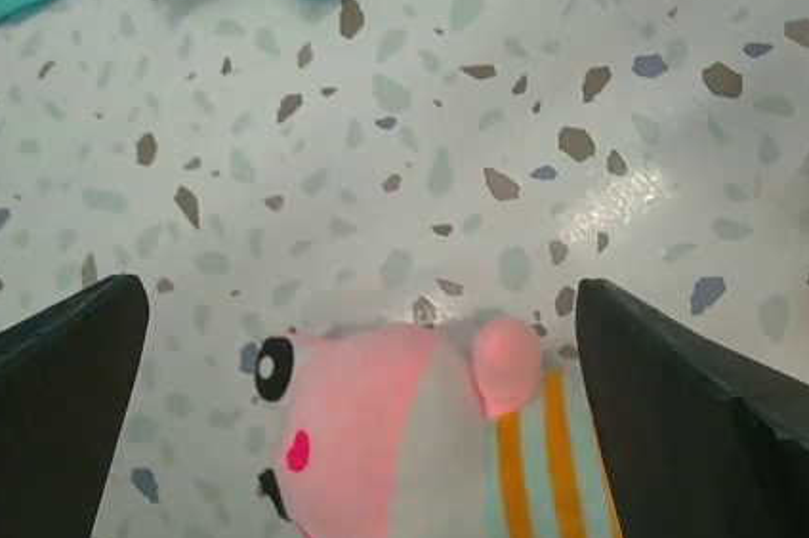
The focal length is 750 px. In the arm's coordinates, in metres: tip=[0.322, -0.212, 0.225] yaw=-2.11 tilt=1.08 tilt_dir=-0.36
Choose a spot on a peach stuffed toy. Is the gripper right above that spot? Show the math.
Peach stuffed toy: pixel (432, 464)
Going straight down, the gripper lands at: (497, 315)
Offset right in the picture ≈ -0.022 m
Offset up in the picture ≈ -0.054 m
Picture right, in the arm's axes = (cos(yaw), sin(yaw)) = (cos(-2.11), sin(-2.11)) = (-0.513, -0.858)
Picture up, in the arm's axes = (-sin(yaw), cos(yaw)) = (0.858, -0.513)
Move = offset right · picture right + offset up · picture up = -0.022 · (-0.513, -0.858) + (-0.054) · (0.858, -0.513) = (-0.035, 0.047) m
Target = tip + move = (0.322, -0.212) + (-0.035, 0.047) = (0.287, -0.165) m
Distance to move = √((-0.035)² + 0.047²) = 0.059 m
Lined up (within 0.02 m)? 0.059 ≥ 0.02, so no
